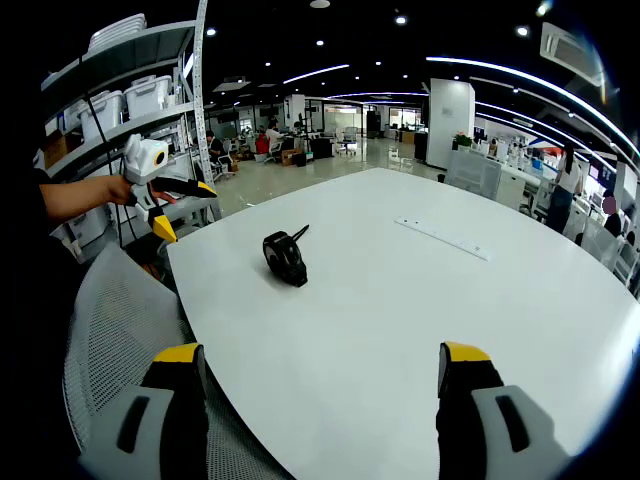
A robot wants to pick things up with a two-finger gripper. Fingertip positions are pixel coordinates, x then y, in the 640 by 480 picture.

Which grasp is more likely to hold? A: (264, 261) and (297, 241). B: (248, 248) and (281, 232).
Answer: A

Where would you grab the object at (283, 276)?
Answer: [[265, 263], [298, 241]]

